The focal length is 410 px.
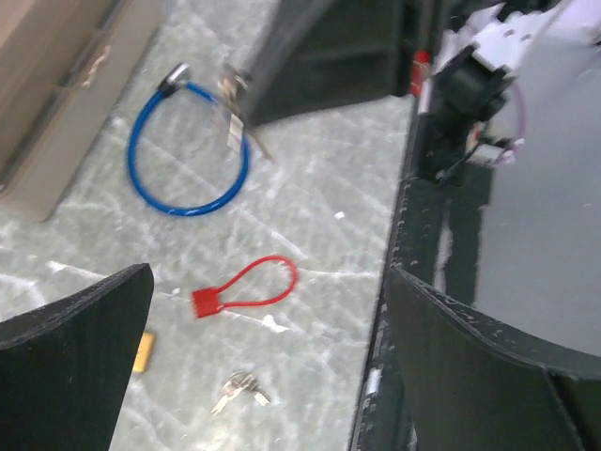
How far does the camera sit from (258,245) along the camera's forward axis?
0.55 m

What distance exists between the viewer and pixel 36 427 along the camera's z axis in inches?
3.08

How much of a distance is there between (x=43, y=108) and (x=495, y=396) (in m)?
0.56

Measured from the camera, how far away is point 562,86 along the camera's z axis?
2.258ft

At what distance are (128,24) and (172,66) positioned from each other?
9.3cm

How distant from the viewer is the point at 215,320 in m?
0.51

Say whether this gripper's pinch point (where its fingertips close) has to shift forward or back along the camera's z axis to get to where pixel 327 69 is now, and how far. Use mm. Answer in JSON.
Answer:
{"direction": "forward", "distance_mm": 36}

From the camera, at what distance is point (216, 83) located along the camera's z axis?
646 mm

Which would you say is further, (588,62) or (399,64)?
(588,62)

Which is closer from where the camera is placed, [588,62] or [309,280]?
[309,280]

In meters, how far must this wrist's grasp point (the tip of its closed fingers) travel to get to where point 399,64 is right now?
0.12

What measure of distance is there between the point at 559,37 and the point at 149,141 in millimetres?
725

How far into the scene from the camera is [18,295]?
502 millimetres

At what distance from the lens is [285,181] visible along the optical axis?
1.935ft

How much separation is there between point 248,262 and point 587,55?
26.99 inches

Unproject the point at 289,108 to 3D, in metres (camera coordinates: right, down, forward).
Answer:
(-0.005, -0.052, 0.181)

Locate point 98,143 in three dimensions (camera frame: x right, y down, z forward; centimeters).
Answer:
(-30.2, -12.3, 59.2)

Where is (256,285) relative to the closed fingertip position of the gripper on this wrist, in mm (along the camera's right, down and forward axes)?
(-46, 60, 382)

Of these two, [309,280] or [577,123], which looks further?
[577,123]

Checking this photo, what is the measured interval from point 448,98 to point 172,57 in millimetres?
437

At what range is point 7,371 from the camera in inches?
2.74

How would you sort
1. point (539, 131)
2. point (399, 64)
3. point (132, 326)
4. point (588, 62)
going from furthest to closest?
1. point (588, 62)
2. point (539, 131)
3. point (399, 64)
4. point (132, 326)

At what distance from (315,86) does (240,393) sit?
40.4 centimetres

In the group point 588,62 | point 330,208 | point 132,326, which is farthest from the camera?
point 588,62

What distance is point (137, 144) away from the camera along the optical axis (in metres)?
0.59

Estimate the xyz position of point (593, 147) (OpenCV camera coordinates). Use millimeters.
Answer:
(457, -123, 647)

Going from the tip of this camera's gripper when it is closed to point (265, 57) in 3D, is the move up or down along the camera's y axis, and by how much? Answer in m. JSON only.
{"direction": "up", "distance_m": 0.090}
